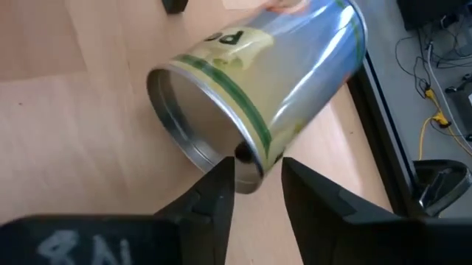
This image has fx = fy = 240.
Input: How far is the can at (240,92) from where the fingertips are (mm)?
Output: around 42 mm
